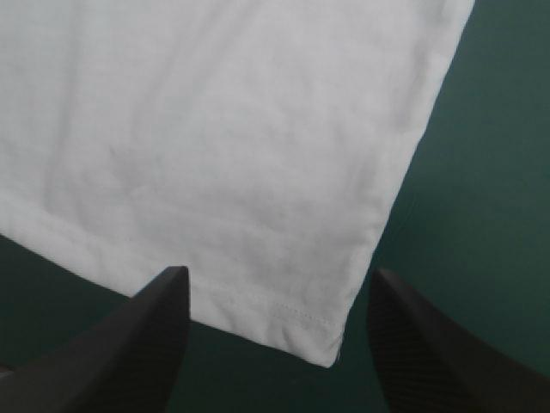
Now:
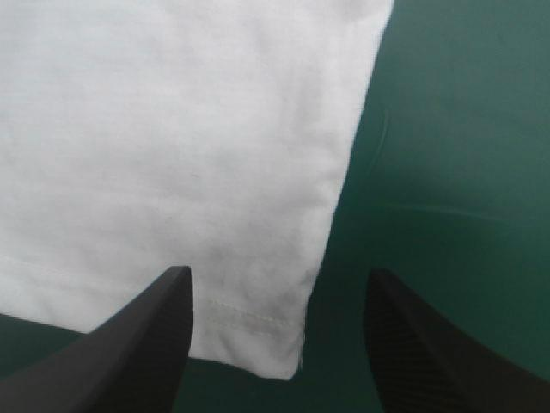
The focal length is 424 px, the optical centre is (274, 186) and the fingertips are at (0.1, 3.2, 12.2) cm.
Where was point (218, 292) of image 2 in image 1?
[284, 297]
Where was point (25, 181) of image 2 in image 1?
[163, 204]
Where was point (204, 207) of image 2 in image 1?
[283, 237]
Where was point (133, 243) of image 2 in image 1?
[229, 255]
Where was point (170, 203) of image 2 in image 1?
[261, 231]
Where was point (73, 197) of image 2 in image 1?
[194, 219]
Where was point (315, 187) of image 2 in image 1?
[364, 231]
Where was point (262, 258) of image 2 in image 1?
[319, 276]
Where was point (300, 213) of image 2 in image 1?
[351, 248]
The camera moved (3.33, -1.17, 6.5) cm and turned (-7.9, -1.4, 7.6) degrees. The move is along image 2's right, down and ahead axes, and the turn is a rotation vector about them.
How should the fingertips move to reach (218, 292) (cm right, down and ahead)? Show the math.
In image 1: (284, 297)
Lens distortion: small
Without the rotation = (284, 297) rotated by (7.9, 1.4, -7.6) degrees = (304, 234)
Shift in x = 304 - 218 = 86 px
Pixels from centre = 304 - 274 = 30 px
Depth = (focal length * move right - pixels from centre * move ahead) / shift = (424 * 3.33 - 30 * 6.5) / 86 = (1411.92 - 195) / 86 = 1216.92 / 86 = 14.2 cm
Right of the camera = (x - centre x) * depth / focal length = (218 - 274) * 14.2 / 424 = -1.9 cm
Down from the camera = (y - centre y) * depth / focal length = (292 - 186) * 14.2 / 424 = 3.5 cm
From the fingertips = (right, down, depth) - fingertips = (-1.9, 3.5, 14.2) - (0.1, 3.2, 12.2) = (-2.0, 0.3, 2.0) cm
Is that point where the fingertips would close? no
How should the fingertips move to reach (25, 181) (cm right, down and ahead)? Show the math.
In image 1: (163, 204)
Lens distortion: small
Without the rotation = (163, 204) rotated by (7.9, 1.4, -7.6) degrees = (173, 159)
Shift in x = 173 - 25 = 148 px
Pixels from centre = 173 - 274 = -101 px
Depth = (focal length * move right - pixels from centre * move ahead) / shift = (424 * 3.33 - (-101) * 6.5) / 148 = (1411.92 - (-656.5)) / 148 = 2068.42 / 148 = 14.0 cm
Right of the camera = (x - centre x) * depth / focal length = (25 - 274) * 14.0 / 424 = -8.2 cm
Down from the camera = (y - centre y) * depth / focal length = (181 - 186) * 14.0 / 424 = -0.2 cm
From the fingertips = (right, down, depth) - fingertips = (-8.2, -0.2, 14.0) - (0.1, 3.2, 12.2) = (-8.3, -3.4, 1.8) cm
Is that point where the fingertips would close? no
